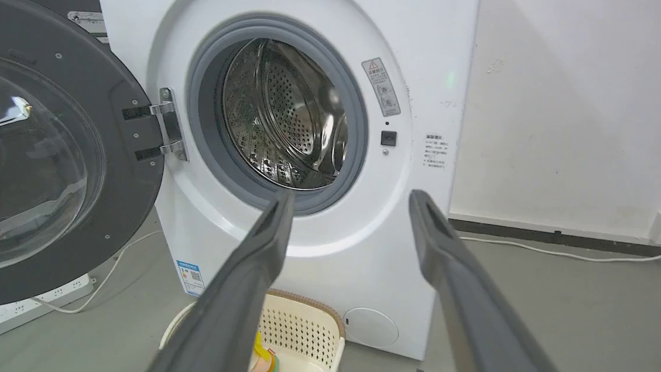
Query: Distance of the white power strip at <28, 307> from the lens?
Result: 74.0 cm.
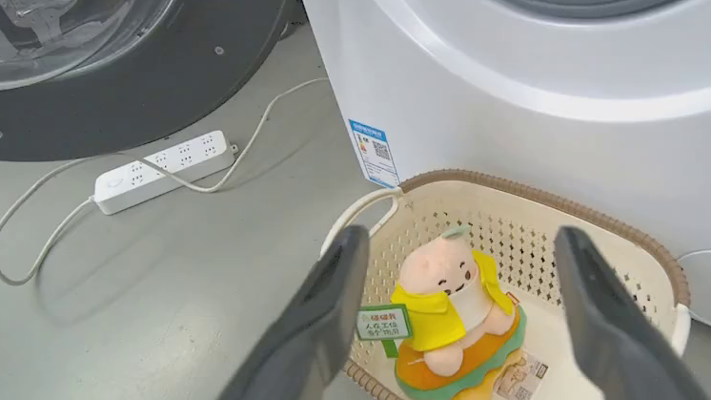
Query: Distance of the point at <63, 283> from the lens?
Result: 79.4 cm.
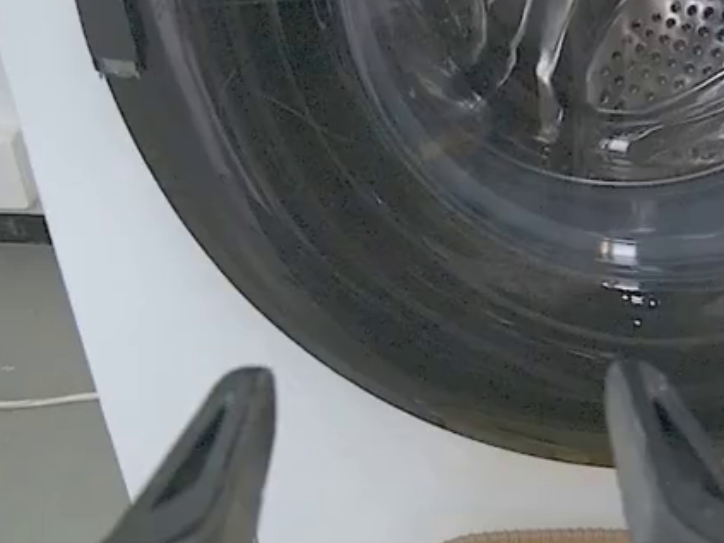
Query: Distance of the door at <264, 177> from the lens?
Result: 37.1 cm.
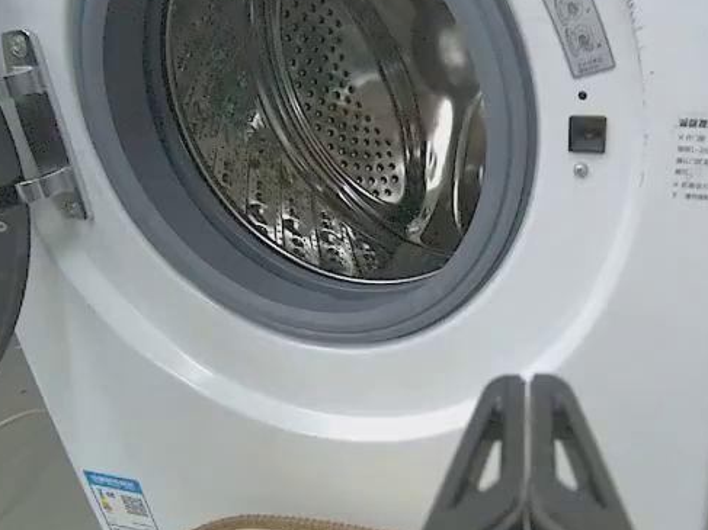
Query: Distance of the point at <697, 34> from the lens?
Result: 34.9 cm.
